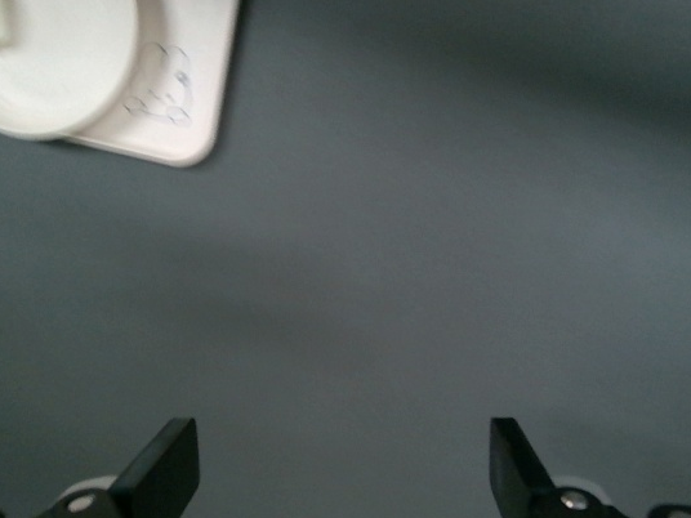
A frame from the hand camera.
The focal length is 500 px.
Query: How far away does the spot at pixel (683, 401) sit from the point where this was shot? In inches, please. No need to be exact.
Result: 17 in or so.
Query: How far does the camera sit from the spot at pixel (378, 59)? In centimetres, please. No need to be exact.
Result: About 42 cm.
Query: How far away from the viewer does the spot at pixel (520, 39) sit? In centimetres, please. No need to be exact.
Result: 40 cm from the camera.
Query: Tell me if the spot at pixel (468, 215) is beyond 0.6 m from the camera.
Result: no
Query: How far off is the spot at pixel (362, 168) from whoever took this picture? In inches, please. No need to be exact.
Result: Roughly 17 in from the viewpoint.
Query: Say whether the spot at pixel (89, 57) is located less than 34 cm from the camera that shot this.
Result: no
